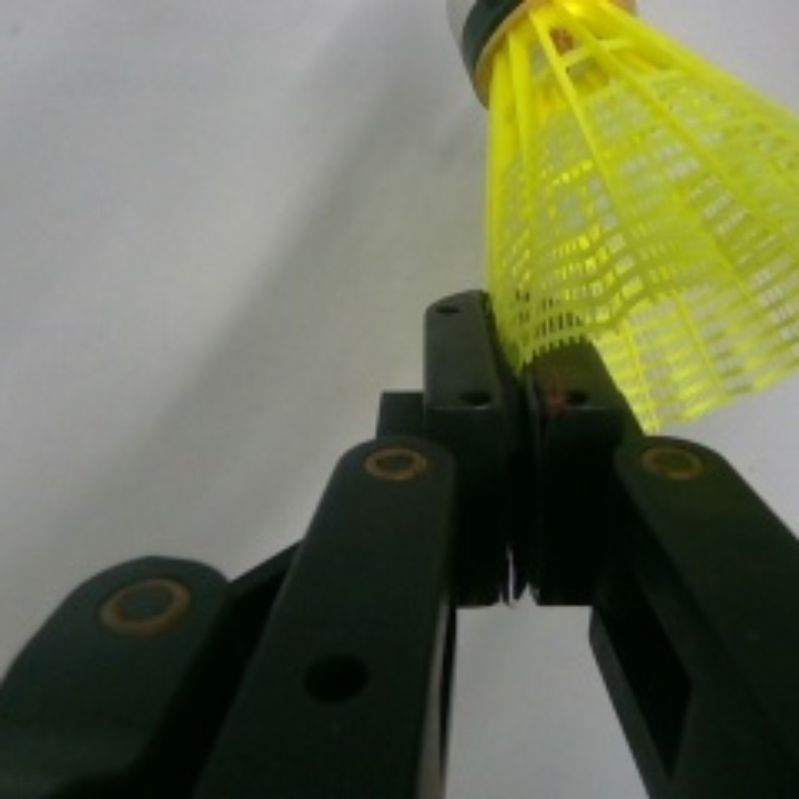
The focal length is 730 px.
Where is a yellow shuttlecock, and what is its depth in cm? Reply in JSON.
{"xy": [707, 241], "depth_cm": 9.9}
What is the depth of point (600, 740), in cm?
16.3
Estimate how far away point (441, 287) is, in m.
0.147
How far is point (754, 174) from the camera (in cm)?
9.9
